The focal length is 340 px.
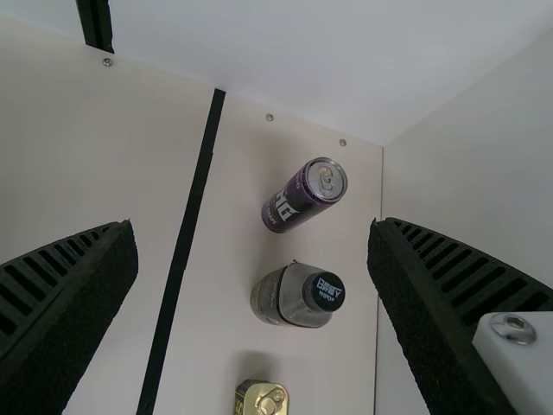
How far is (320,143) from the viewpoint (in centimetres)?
58.9

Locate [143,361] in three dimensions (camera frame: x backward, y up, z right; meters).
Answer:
(-0.398, -0.183, -0.158)

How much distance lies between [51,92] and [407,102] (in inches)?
20.18

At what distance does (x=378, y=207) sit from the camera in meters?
0.591

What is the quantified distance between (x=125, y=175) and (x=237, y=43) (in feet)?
0.769

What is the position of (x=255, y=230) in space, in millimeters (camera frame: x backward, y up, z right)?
(-498, -34, -32)

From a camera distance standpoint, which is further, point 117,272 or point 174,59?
point 174,59

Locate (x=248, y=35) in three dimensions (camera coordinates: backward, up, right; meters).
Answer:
(-0.448, 0.227, -0.038)

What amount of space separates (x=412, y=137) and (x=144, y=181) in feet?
1.401

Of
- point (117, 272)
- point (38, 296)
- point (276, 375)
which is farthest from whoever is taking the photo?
point (276, 375)

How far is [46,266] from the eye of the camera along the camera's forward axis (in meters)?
0.076

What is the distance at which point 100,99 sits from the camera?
18.74 inches

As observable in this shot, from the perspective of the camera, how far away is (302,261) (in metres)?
0.509

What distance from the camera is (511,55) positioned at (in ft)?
1.377

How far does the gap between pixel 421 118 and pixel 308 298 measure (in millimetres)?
383

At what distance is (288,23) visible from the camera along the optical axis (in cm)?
42.4

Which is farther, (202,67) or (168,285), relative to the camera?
(202,67)

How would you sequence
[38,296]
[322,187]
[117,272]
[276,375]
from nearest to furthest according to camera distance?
[38,296], [117,272], [322,187], [276,375]

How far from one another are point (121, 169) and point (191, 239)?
0.438 ft

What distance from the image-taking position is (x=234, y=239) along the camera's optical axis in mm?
483

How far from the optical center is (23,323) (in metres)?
0.061

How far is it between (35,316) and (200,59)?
49.8cm

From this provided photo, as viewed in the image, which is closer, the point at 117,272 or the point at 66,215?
the point at 117,272
